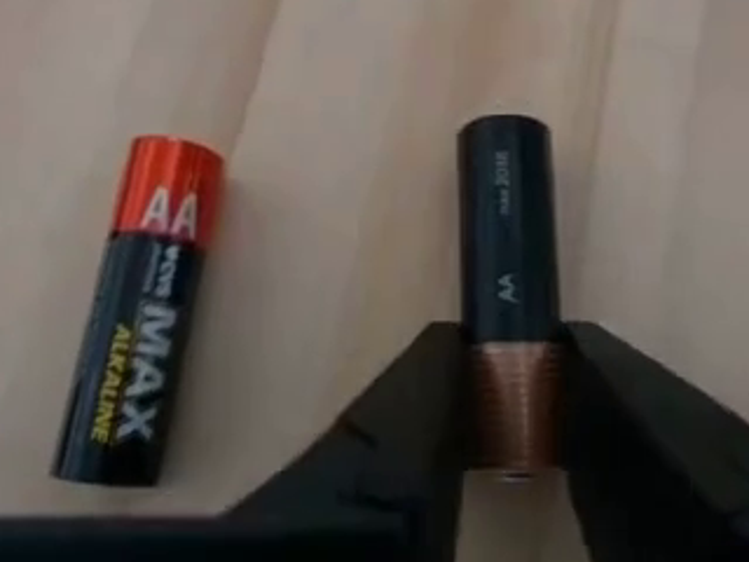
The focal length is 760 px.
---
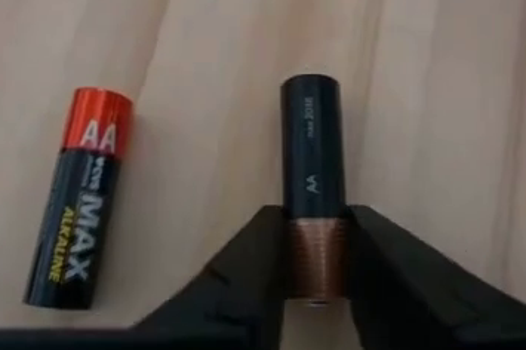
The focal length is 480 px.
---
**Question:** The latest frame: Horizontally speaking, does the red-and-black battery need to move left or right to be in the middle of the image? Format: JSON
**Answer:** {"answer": "right"}

